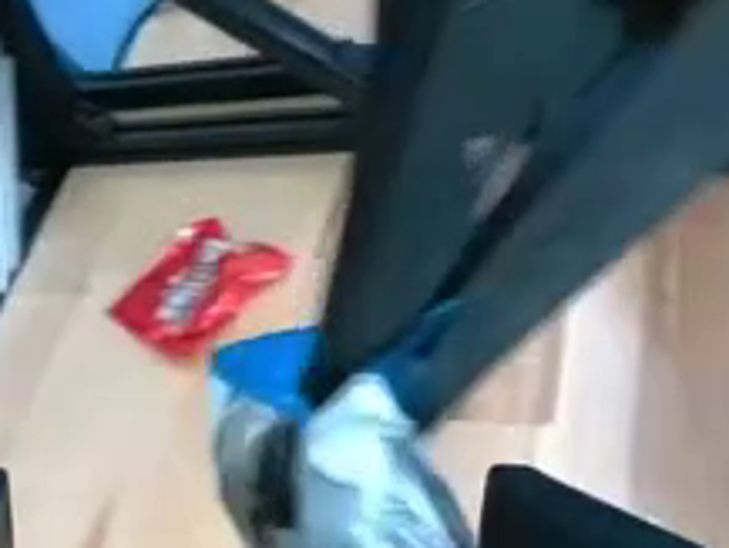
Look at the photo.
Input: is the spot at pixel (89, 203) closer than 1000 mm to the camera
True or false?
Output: True.
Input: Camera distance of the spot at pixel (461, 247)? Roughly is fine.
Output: 104 mm.
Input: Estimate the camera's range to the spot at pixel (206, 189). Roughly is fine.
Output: 645 mm.
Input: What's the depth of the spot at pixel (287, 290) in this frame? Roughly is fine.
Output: 572 mm.
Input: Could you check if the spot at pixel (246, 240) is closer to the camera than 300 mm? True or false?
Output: False.
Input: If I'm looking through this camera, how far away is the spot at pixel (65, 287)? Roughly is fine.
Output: 614 mm.
